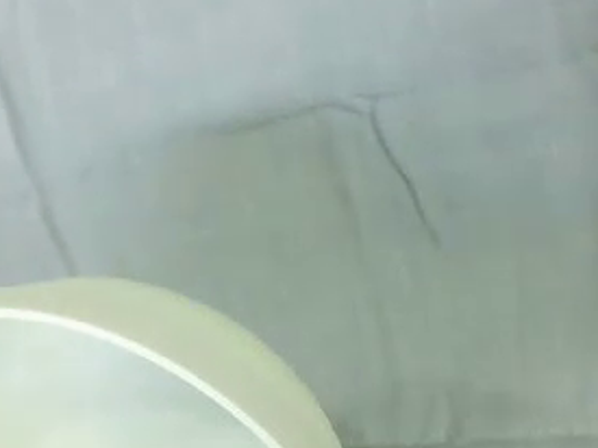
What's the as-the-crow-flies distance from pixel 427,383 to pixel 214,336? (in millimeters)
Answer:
109 millimeters
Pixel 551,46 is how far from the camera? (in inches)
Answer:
7.1 inches
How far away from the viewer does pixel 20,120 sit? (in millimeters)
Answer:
240 millimeters
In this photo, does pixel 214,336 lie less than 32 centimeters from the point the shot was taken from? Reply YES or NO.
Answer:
YES
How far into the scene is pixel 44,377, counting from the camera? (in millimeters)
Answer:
171 millimeters
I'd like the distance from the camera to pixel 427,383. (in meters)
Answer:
0.229 meters
